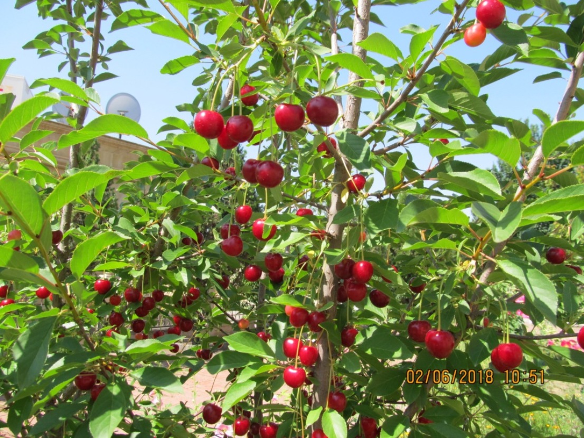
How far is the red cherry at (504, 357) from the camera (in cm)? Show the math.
Edge pixels: (490, 357), (523, 357)
Physical size ≈ 2.3 cm
Size in the image = 523 - 490 = 33 px
Focal length ≈ 520 px
Distance from the camera = focal length × physical size / size in the image = 520 × 2.3 / 33 = 36.2 cm
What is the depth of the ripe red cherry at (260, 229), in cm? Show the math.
Edge pixels: (251, 229), (277, 229)
Physical size ≈ 2.2 cm
Size in the image = 277 - 251 = 26 px
Distance from the camera = focal length × physical size / size in the image = 520 × 2.2 / 26 = 44.0 cm
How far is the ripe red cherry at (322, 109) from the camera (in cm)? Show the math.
Edge pixels: (305, 111), (338, 111)
Physical size ≈ 2.2 cm
Size in the image = 338 - 305 = 33 px
Distance from the camera = focal length × physical size / size in the image = 520 × 2.2 / 33 = 34.7 cm
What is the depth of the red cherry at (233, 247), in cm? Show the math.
Edge pixels: (221, 245), (243, 245)
Physical size ≈ 2.0 cm
Size in the image = 243 - 221 = 22 px
Distance from the camera = focal length × physical size / size in the image = 520 × 2.0 / 22 = 47.3 cm
